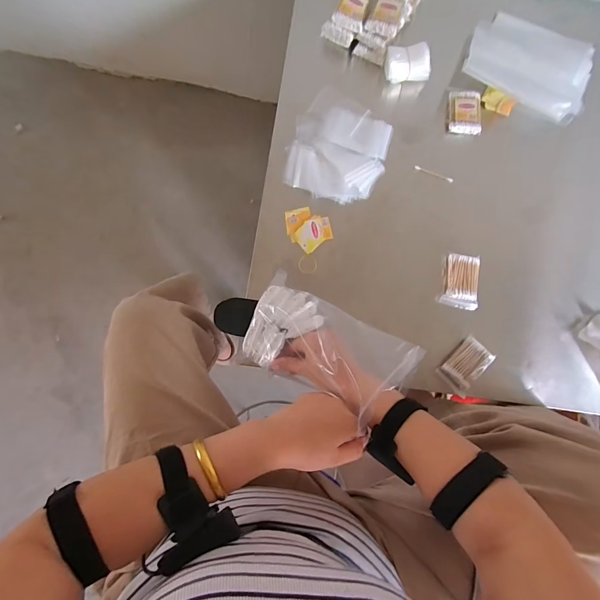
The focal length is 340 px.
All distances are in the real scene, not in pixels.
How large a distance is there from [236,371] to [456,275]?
0.661m

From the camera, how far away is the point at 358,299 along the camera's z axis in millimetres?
591

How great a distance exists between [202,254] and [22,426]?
2.241 feet

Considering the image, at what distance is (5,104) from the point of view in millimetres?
1001

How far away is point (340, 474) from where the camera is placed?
2.244 feet

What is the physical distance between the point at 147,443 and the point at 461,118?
718 millimetres

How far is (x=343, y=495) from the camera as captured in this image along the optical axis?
448 mm

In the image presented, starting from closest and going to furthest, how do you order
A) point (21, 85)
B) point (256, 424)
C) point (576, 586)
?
point (576, 586) → point (256, 424) → point (21, 85)

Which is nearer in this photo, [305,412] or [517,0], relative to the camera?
[305,412]

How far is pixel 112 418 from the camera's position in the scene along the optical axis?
460mm

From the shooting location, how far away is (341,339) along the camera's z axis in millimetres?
438

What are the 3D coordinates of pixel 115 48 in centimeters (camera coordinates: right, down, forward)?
(-54.7, -74.6, 100.3)

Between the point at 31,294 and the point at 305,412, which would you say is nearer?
the point at 305,412

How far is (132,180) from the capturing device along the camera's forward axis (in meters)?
1.034

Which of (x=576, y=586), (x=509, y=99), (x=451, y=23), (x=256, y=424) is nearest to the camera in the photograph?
(x=576, y=586)

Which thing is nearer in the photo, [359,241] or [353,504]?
[353,504]

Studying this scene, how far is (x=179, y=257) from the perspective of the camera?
101.4cm

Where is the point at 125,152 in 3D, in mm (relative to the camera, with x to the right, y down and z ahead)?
(-538, -455, 1043)

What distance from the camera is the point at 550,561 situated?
0.836 ft

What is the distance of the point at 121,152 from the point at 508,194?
1060 millimetres

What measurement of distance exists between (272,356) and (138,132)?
0.948 metres

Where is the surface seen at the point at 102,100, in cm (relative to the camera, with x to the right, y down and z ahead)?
(-60.3, -61.0, 103.0)

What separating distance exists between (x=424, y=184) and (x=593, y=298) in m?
0.365
